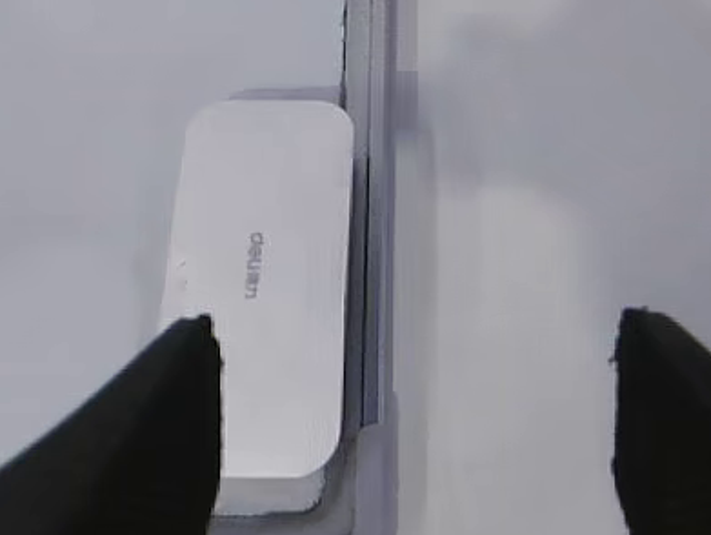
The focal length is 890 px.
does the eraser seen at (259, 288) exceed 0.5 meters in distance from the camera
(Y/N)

N

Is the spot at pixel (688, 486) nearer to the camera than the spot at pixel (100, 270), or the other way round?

the spot at pixel (688, 486)

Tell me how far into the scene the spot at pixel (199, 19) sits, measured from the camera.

roughly 0.373 meters

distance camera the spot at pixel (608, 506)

roughly 0.316 meters

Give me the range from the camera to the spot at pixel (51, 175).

roughly 0.359 meters

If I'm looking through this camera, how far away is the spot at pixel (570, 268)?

roughly 0.340 meters

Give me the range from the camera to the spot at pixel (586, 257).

roughly 0.341 meters

